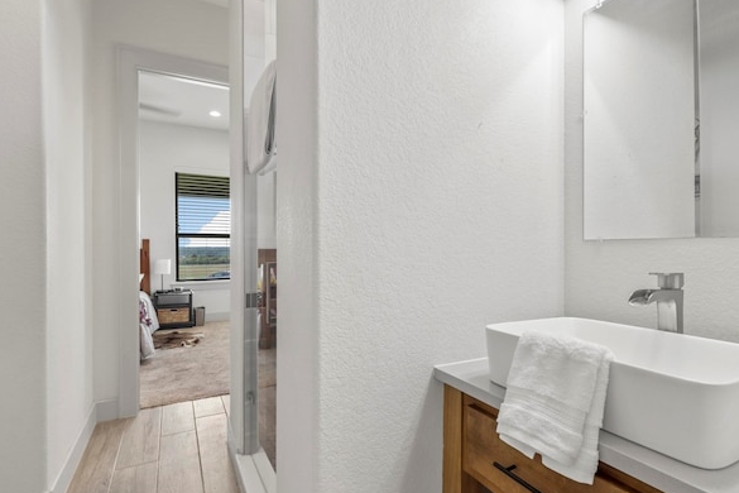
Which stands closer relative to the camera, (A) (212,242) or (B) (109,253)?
(B) (109,253)

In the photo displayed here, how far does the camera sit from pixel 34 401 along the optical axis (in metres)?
1.56

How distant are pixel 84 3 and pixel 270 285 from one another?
80.9 inches

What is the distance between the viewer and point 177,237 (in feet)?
19.0

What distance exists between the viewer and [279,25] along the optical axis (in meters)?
1.10

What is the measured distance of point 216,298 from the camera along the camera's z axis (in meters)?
5.87

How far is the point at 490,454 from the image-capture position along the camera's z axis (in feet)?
2.81

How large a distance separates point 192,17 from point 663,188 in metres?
3.00

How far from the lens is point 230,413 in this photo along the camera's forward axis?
6.87 feet

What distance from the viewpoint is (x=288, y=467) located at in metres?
1.04

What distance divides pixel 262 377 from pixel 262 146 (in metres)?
1.01

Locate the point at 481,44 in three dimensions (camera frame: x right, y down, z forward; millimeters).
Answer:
(309, -552, 1091)

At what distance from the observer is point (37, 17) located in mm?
1571

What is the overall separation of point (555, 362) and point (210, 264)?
236 inches

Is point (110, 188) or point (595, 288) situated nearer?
point (595, 288)

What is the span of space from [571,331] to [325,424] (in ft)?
2.36

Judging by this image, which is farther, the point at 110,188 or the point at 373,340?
the point at 110,188

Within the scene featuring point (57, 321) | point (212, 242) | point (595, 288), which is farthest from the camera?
point (212, 242)

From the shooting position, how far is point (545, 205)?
4.05ft

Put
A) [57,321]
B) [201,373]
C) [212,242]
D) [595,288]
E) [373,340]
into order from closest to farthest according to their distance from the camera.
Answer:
1. [373,340]
2. [595,288]
3. [57,321]
4. [201,373]
5. [212,242]

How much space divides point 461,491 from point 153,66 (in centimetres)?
297

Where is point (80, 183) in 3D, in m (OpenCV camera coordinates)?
(-1.56, -0.34, 2.18)

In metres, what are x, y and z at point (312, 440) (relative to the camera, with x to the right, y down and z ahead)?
(-0.12, 0.42, 0.86)
